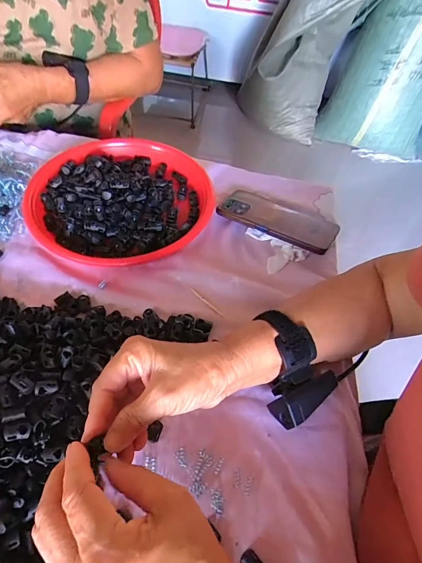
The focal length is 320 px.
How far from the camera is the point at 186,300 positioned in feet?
1.277

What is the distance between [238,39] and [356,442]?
190.4cm

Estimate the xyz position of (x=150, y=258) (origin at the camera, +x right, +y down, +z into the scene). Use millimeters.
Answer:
(-76, -26, 396)

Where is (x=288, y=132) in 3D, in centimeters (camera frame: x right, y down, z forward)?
(35.0, -66.9, 159.2)

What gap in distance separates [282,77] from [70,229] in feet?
4.319

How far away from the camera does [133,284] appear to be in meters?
0.396

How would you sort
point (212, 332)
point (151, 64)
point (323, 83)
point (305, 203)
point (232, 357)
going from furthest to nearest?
point (323, 83) > point (151, 64) > point (305, 203) > point (212, 332) > point (232, 357)

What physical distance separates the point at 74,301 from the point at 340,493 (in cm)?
33.5

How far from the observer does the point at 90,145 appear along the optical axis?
1.691 ft

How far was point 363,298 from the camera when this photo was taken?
0.331 meters

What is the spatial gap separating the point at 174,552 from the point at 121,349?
0.139m

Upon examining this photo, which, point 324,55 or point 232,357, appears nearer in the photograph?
point 232,357

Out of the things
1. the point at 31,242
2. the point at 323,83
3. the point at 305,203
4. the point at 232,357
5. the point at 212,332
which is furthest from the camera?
the point at 323,83

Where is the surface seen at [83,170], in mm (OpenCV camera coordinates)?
(-184, -155, 469)

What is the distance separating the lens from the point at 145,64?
639 mm

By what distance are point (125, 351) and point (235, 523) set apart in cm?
17.9

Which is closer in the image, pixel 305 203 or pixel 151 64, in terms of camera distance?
pixel 305 203

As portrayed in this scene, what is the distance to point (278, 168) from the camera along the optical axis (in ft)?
5.581

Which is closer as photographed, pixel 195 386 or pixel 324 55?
pixel 195 386

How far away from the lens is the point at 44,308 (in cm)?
33.5

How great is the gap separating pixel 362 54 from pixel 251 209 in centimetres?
125.3

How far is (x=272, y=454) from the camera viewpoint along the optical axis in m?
0.296

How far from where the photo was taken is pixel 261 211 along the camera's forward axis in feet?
1.576
